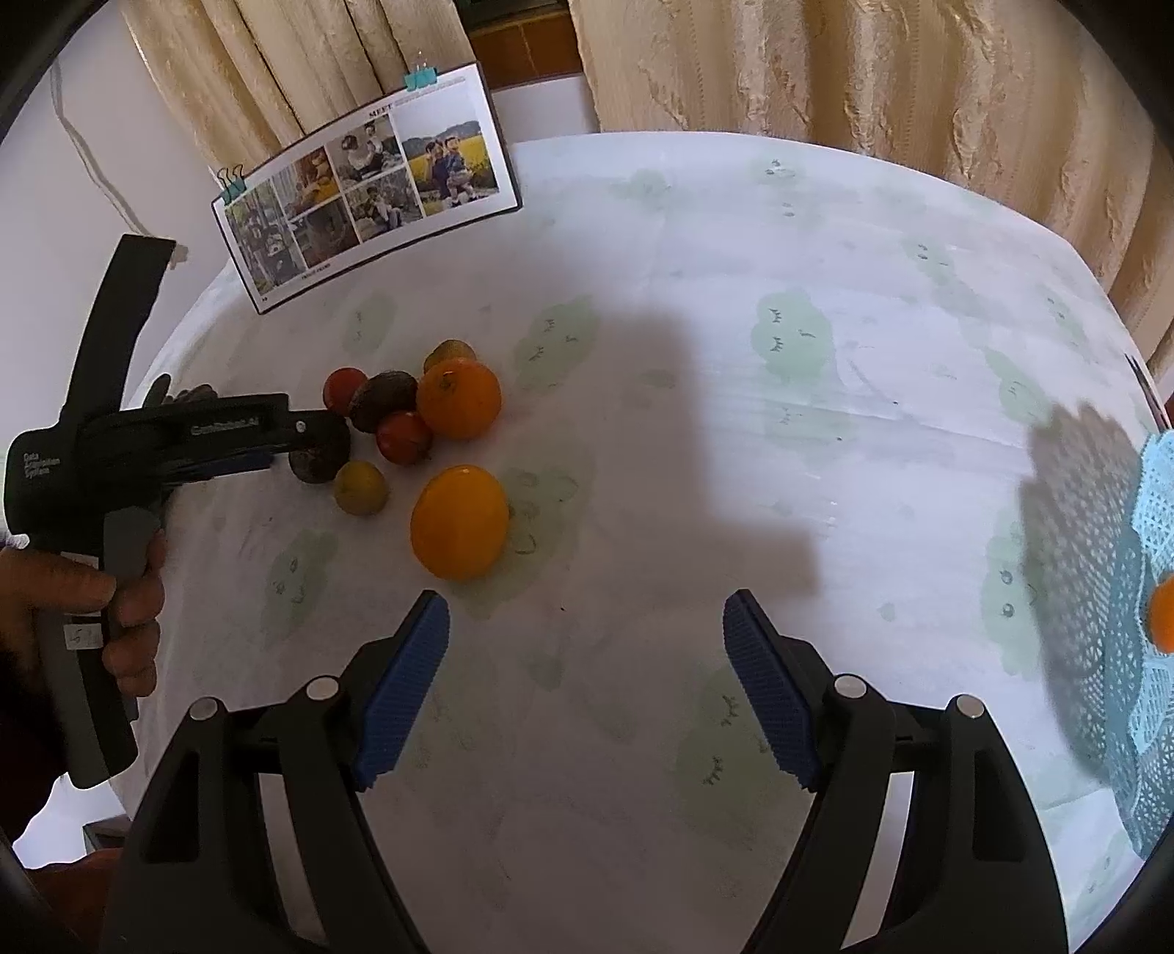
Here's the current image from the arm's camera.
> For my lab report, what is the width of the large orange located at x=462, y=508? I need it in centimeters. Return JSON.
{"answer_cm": 3.7}
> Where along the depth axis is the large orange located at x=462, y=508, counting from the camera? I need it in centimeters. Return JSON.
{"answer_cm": 15.9}
